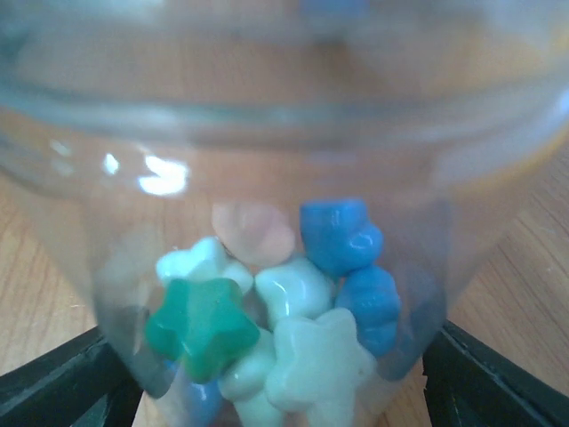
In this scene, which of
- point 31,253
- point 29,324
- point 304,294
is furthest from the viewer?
point 31,253

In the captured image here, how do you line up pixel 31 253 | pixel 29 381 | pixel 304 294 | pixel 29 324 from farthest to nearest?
pixel 31 253 → pixel 29 324 → pixel 304 294 → pixel 29 381

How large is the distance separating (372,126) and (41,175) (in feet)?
0.558

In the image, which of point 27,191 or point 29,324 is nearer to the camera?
point 29,324

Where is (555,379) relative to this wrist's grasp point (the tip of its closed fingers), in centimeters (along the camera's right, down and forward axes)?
(8.7, 2.0, 1.7)

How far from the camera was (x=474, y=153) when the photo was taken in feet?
0.594

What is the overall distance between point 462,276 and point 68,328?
15.1 centimetres

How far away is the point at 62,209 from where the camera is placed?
0.155 meters

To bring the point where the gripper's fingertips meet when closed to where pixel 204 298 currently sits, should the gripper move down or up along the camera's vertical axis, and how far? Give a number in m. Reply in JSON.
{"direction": "up", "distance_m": 0.017}

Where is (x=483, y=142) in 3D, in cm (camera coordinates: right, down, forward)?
(10.7, -3.8, 18.6)

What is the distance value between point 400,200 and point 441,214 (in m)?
0.019

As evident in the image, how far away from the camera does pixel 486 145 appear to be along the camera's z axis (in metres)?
0.186

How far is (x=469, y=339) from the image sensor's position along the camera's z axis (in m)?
0.075

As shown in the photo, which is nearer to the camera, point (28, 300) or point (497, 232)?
point (28, 300)

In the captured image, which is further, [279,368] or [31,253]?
[31,253]

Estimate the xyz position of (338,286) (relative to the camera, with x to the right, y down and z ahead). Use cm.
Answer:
(1.3, 1.8, 8.4)

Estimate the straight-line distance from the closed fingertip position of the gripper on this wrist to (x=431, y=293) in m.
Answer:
0.069

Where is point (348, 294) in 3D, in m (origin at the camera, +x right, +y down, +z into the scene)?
(0.015, 0.018, 0.079)

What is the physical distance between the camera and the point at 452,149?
0.181 metres

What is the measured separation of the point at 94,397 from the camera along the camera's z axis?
0.208 ft

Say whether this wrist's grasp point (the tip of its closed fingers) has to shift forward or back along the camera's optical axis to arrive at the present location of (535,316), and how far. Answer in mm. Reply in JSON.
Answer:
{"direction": "forward", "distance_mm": 32}

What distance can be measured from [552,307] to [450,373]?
0.091 m

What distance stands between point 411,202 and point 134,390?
0.428 ft

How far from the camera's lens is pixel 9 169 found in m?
0.173

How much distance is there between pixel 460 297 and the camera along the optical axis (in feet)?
0.437

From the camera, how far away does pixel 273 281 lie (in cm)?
8.2
